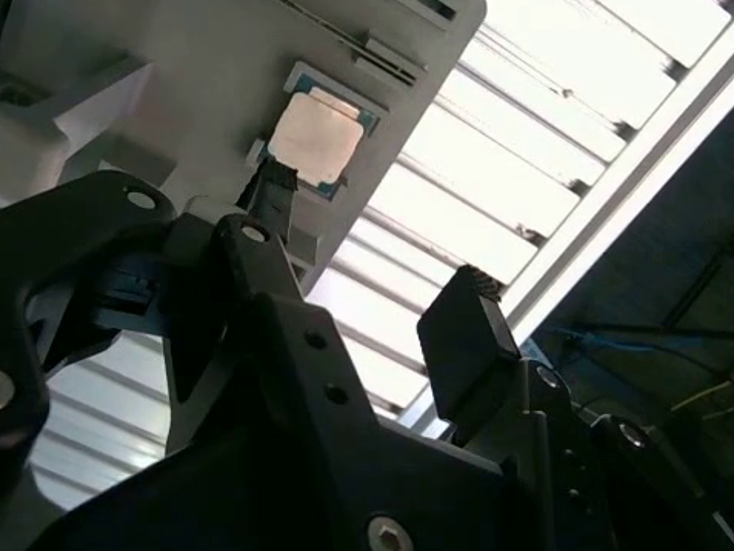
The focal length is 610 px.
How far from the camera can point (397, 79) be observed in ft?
1.011

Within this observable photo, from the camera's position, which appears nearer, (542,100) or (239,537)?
(239,537)

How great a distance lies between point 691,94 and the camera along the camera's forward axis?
34.8cm

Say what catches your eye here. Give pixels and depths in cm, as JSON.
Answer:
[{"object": "cpu", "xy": [317, 139], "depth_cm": 32.9}]

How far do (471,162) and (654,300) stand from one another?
117.5 cm

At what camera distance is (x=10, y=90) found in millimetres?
312

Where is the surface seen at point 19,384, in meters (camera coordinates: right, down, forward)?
(-0.038, 0.012, 0.064)

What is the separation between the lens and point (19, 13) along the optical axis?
0.997 feet

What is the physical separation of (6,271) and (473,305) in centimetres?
10.1

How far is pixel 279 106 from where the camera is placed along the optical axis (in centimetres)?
33.3

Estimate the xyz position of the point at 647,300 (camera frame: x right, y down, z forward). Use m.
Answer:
(0.617, 0.056, 1.378)

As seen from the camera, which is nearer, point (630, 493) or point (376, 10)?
point (630, 493)

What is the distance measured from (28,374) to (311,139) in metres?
0.277

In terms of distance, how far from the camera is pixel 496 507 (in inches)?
3.46

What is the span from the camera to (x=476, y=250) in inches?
15.32

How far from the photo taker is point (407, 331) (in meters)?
0.416

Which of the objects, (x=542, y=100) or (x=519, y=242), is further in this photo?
(x=519, y=242)

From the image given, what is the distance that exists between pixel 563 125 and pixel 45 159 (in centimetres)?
27.4
